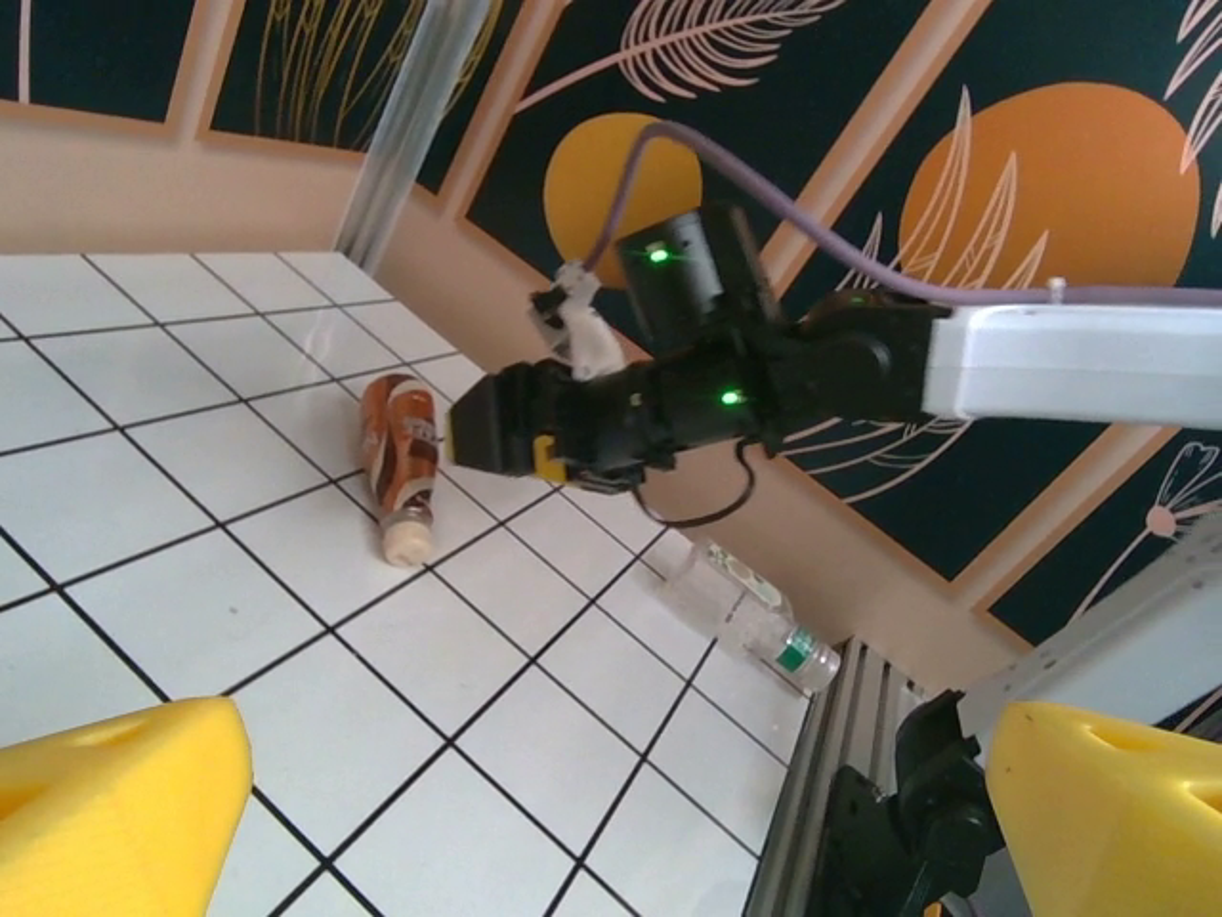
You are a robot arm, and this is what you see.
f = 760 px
I'm trying to figure out the layout here. Is the brown bottle seen at (x=400, y=459) on the left or the right of the green label seen at (x=793, y=652) in the photo?

Left

From what you can see on screen, is the brown bottle seen at (x=400, y=459) up or down from the green label seen at (x=793, y=652)?

Up

width of the brown bottle seen at (x=400, y=459) more than 3 centimeters? Answer yes or no.

Yes

